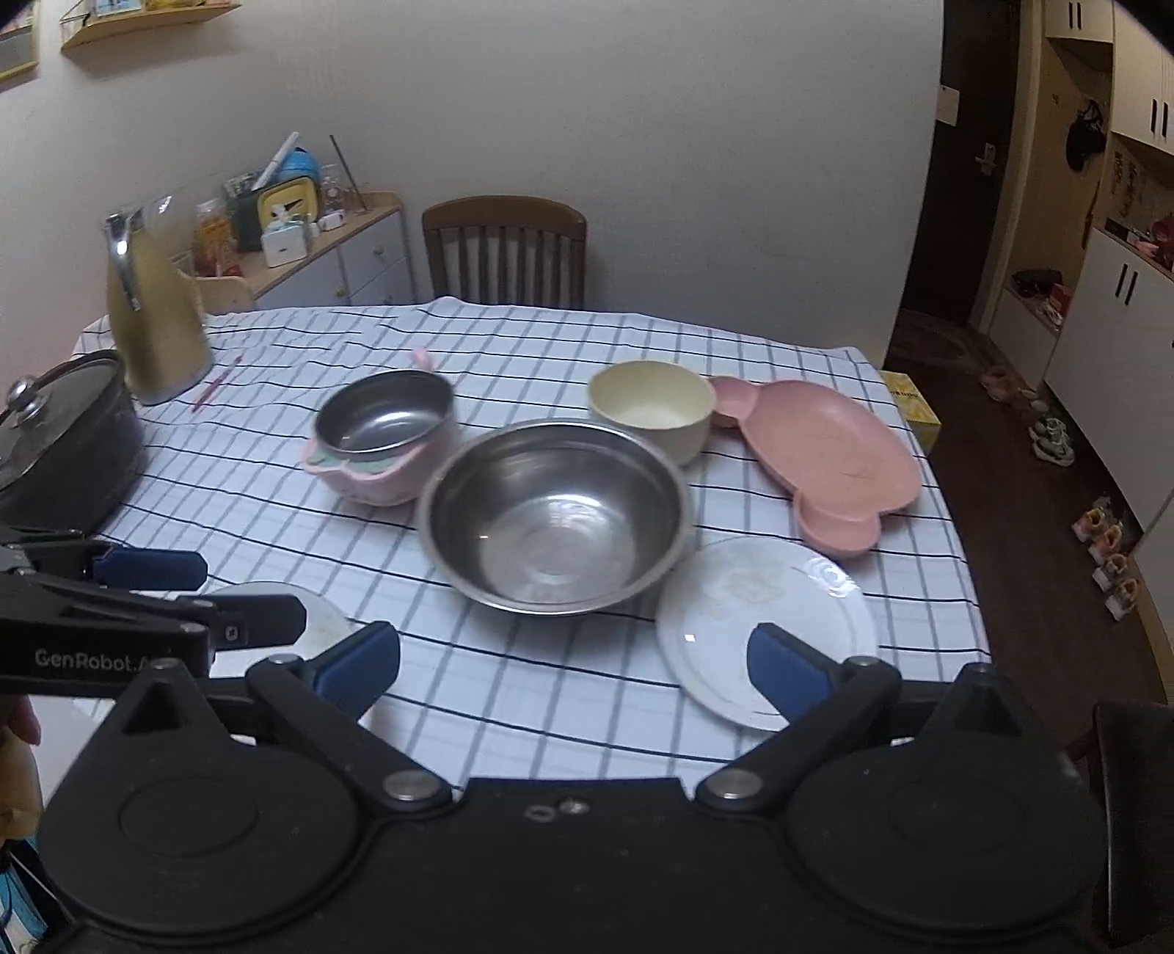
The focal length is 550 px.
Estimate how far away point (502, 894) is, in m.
0.041
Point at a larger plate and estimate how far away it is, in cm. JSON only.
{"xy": [739, 584], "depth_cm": 37.8}
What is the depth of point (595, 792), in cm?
5.6
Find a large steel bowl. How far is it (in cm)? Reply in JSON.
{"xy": [544, 518], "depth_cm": 43.4}
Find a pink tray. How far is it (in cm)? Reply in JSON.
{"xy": [845, 468], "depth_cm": 47.1}
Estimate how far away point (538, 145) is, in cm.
108.0
